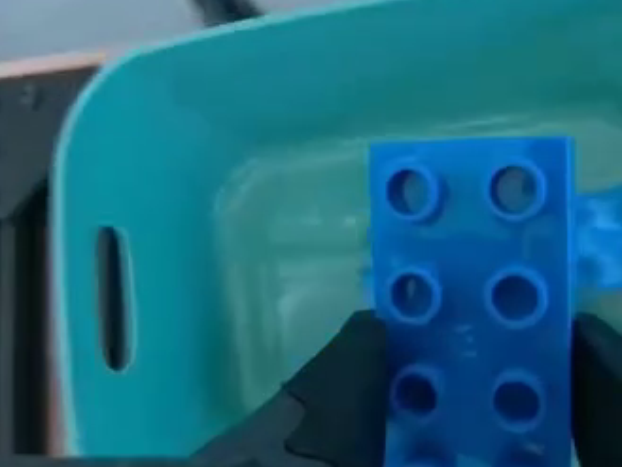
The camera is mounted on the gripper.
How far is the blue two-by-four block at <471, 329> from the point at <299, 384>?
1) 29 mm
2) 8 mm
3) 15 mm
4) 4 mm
1)
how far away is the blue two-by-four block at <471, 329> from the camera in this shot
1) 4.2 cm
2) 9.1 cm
2)
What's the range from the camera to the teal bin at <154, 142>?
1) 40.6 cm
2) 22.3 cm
2)
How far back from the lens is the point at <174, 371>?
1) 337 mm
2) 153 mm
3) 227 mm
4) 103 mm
3)
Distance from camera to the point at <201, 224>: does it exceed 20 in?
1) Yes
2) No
2)
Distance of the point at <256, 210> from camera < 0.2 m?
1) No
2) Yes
1)
